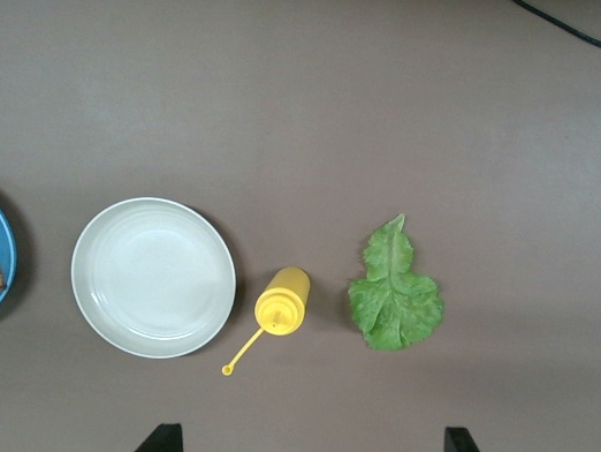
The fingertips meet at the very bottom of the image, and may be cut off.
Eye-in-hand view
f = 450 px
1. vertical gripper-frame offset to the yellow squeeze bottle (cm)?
Up: 0.4 centimeters.
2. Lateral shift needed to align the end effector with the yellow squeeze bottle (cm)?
Left: 4.9 centimeters.
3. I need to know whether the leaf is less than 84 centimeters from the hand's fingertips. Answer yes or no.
Yes.
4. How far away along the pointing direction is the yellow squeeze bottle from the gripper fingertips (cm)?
25.9 centimeters.
